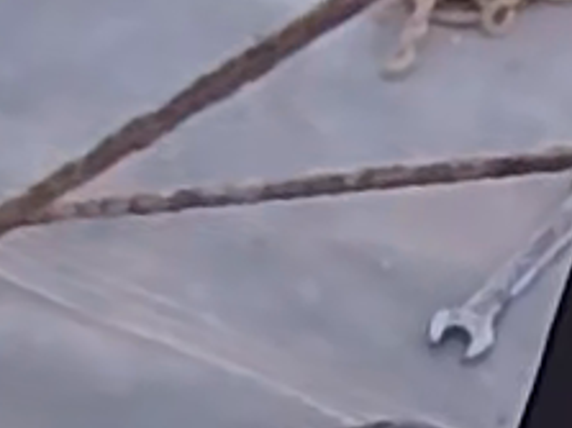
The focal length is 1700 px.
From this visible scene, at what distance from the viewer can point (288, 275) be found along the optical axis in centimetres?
78.3

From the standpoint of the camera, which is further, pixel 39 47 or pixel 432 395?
pixel 39 47

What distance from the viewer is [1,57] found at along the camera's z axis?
0.86 m

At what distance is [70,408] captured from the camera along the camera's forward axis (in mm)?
731

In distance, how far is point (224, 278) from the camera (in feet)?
2.56

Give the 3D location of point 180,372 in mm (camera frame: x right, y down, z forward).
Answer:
(-46, 70, 745)

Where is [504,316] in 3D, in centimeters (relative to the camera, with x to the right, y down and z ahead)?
(9.8, 4.7, 77.4)

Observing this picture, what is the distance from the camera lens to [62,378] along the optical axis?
2.425 ft

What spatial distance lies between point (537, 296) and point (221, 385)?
15.4 cm

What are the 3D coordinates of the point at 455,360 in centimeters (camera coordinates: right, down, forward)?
(7.5, 6.5, 75.8)

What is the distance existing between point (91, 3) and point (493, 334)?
11.37 inches

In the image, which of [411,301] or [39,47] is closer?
[411,301]

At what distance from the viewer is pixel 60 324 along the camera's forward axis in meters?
0.76

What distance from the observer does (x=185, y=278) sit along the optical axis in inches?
30.74

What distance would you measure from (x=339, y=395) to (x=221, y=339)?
5.9cm

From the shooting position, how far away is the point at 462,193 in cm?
81.3

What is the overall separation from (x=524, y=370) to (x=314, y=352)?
0.306 feet

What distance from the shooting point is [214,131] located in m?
0.82

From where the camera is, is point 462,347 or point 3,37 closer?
point 462,347
